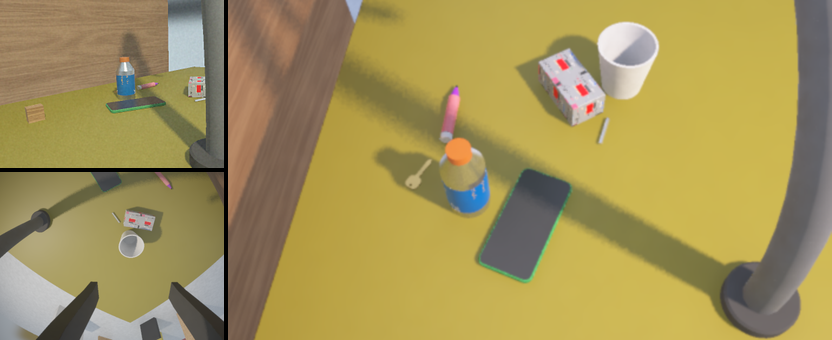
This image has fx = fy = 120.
How far from the camera would you say the box at column 139, row 220 is, in millimetres? A rough figure will do. Answer in a sentence.
=> The distance between the lens and the box at column 139, row 220 is 392 mm.
Quick check: how far is the spot at pixel column 111, row 282 from the cup at column 130, row 244, in millimetres? A rough figure will do. Answer in a sentence.
=> A string stretched from the spot at pixel column 111, row 282 to the cup at column 130, row 244 would measure 218 mm.
The spot at pixel column 68, row 261 farther than the marker at column 161, row 177 by, in millimetres? A rough figure will do. Answer in a sentence.
=> The depth of the spot at pixel column 68, row 261 minus the depth of the marker at column 161, row 177 comes out to 194 mm.
What's the camera's distance to the cup at column 130, row 244, in millimetres? A rough figure will do. Answer in a sentence.
=> The camera is separated from the cup at column 130, row 244 by 471 mm.
Could you check which is nearer to the camera, the spot at pixel column 111, row 282 or the spot at pixel column 10, row 286? Answer in a sentence.
=> Between the spot at pixel column 111, row 282 and the spot at pixel column 10, row 286, the one more in the foreground is the spot at pixel column 111, row 282.
